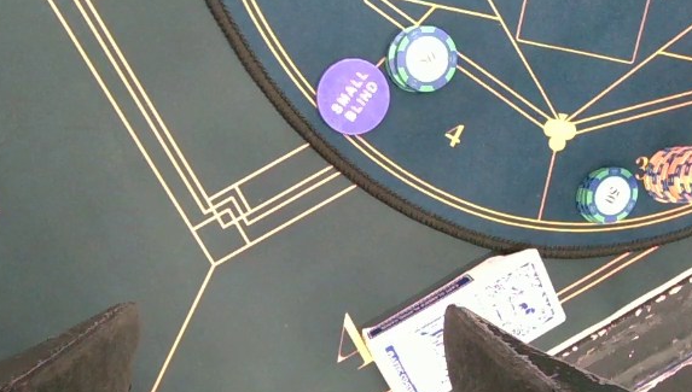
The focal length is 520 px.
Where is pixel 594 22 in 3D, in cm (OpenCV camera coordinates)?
(16.7, -11.6, 36.4)

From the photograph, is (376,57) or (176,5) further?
(376,57)

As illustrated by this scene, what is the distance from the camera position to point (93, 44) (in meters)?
0.308

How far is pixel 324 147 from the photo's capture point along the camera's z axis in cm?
34.1

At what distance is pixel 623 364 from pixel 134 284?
1.249 ft

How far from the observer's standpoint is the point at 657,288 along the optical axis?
0.414 m

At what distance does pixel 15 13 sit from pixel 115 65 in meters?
0.061

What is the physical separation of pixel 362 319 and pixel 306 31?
0.198 meters

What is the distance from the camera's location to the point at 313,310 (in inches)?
14.20

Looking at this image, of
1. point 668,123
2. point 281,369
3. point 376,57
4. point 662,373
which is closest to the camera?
point 376,57

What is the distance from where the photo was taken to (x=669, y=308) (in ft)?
1.371

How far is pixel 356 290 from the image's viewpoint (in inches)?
14.35

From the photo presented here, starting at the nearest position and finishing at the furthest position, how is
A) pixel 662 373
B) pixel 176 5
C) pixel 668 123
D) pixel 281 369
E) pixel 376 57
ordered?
pixel 176 5
pixel 376 57
pixel 281 369
pixel 668 123
pixel 662 373

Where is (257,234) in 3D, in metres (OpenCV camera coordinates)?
(-0.059, 0.026, 0.345)

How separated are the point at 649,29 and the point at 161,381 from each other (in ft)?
1.365

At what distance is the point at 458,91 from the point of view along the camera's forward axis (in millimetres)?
353

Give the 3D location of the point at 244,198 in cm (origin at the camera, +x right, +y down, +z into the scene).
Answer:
(-6.7, 0.2, 33.9)

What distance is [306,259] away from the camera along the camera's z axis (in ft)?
1.162

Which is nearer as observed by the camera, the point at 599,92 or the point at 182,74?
the point at 182,74

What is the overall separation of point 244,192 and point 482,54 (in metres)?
0.181

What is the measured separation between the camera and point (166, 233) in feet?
1.092

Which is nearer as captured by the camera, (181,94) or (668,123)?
(181,94)

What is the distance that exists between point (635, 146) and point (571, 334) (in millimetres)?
148
